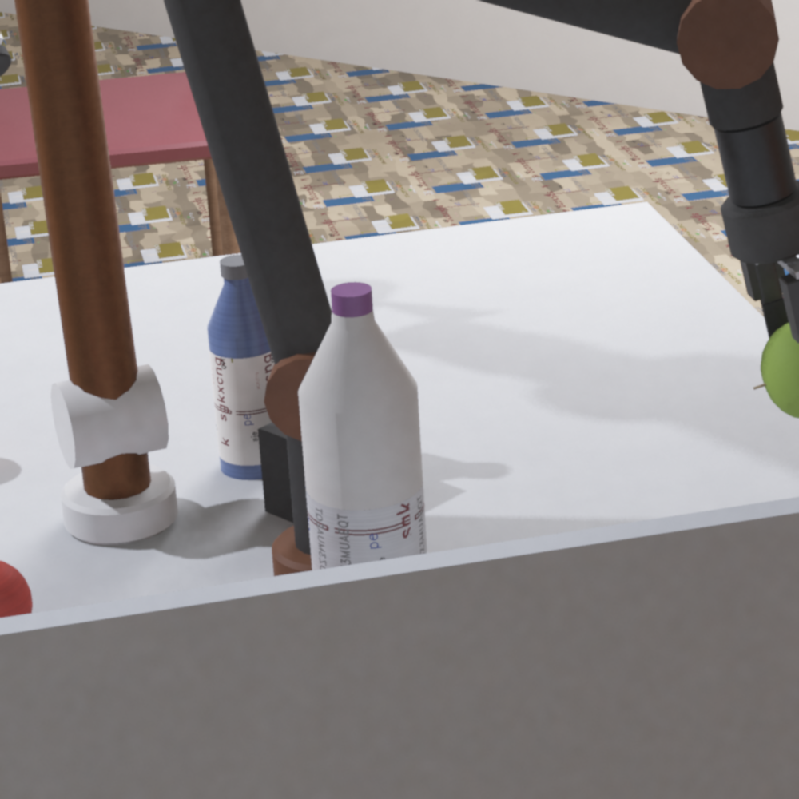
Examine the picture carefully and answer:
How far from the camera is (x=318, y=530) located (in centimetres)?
168.3

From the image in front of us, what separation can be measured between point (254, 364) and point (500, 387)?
12.15 inches

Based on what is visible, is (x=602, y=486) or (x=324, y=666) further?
(x=602, y=486)

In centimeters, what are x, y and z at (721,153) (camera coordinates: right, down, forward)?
(24.0, -18.3, 168.7)

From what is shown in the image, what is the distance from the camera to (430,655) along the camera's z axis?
1384mm

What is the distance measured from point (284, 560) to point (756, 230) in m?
0.47

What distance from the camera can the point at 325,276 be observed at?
2536 mm

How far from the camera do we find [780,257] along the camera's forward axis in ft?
5.56

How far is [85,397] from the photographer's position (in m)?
1.93

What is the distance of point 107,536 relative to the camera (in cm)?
195.9

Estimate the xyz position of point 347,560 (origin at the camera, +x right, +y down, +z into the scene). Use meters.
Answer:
(-0.039, 0.119, 1.677)

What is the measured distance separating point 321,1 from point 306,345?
3.90 m

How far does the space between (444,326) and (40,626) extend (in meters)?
1.11

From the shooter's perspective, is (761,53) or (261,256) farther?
(261,256)

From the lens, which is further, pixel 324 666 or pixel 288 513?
pixel 288 513

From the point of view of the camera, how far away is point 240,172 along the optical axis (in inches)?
67.79

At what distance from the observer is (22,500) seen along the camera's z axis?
205.6cm

